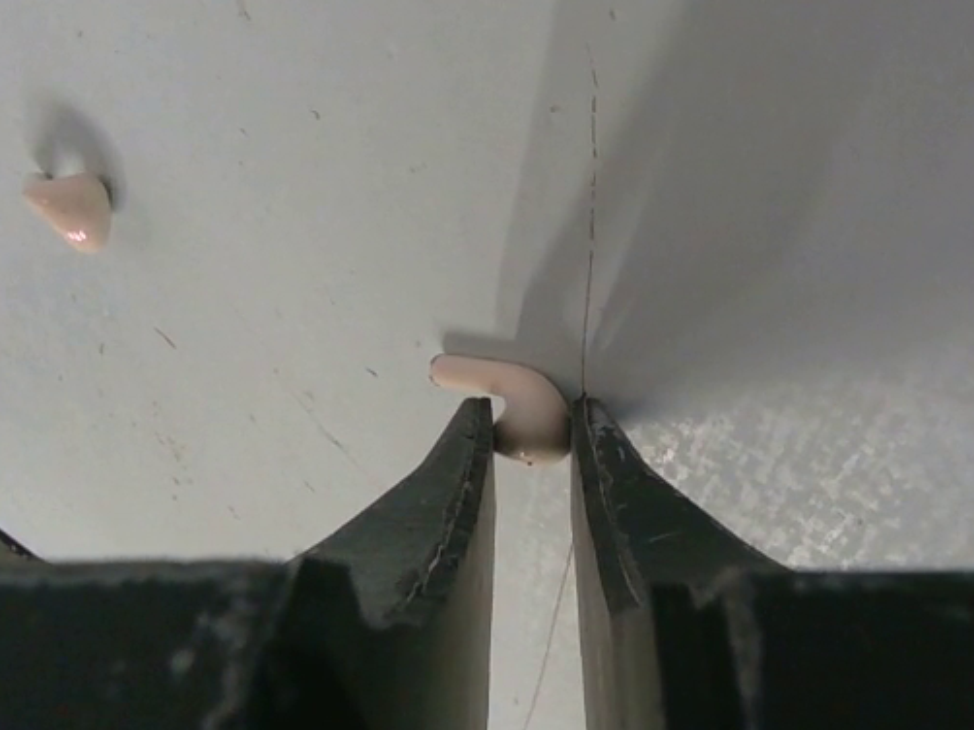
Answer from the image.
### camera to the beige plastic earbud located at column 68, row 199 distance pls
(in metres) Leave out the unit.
0.184

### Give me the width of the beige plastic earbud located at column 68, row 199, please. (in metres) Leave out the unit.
0.017

